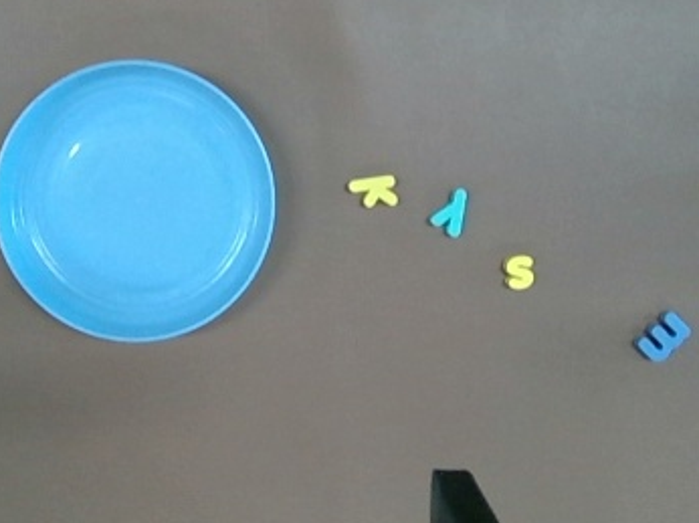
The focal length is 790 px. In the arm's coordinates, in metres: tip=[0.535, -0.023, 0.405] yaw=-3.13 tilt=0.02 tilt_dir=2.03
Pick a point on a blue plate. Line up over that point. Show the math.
Blue plate: at (132, 194)
Going straight down, the gripper lands at: (235, 222)
Offset right in the image ≈ -0.074 m
Offset up in the image ≈ 0.021 m
Image right, in the arm's axes = (cos(yaw), sin(yaw)) = (cos(-3.13), sin(-3.13)) = (-1.000, -0.012)
Image up, in the arm's axes = (-sin(yaw), cos(yaw)) = (0.012, -1.000)
Move = offset right × image right + offset up × image up = -0.074 × (-1.000, -0.012) + 0.021 × (0.012, -1.000) = (0.074, -0.020) m
Target = tip + move = (0.535, -0.023) + (0.074, -0.020) = (0.609, -0.043) m
Length of the move = √(0.074² + (-0.020)²) = 0.077 m
Lined up before the move (within 0.02 m)? 0.077 ≥ 0.02, so no
